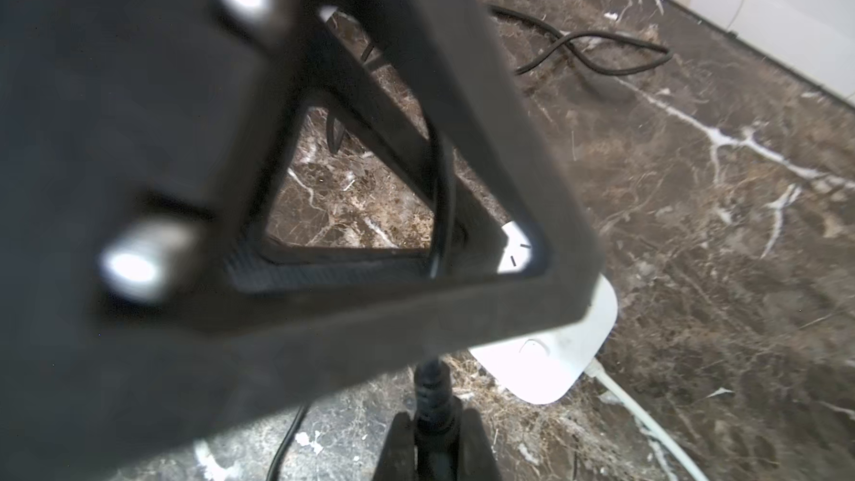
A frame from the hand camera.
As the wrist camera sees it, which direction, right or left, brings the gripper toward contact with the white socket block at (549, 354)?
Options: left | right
right
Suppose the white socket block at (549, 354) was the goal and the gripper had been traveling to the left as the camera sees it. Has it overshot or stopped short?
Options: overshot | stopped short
overshot
